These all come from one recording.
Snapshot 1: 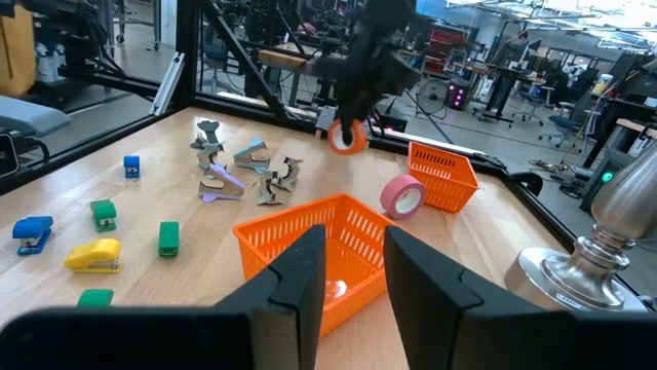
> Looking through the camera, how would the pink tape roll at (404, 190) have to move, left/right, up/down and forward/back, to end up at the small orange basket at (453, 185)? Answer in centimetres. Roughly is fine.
right: 9 cm, then up: 1 cm, then forward: 6 cm
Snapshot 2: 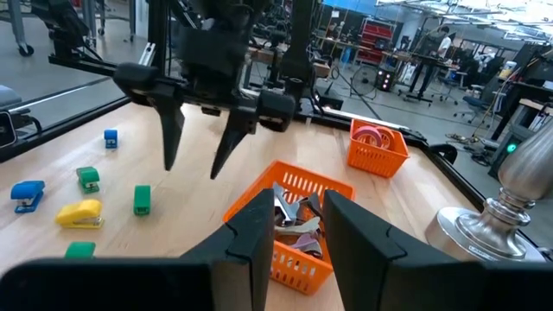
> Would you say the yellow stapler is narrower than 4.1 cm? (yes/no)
yes
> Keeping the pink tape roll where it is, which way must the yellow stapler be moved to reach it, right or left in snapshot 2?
right
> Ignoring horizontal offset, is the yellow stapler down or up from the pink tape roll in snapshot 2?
down
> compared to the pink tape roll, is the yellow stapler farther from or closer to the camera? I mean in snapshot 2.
closer
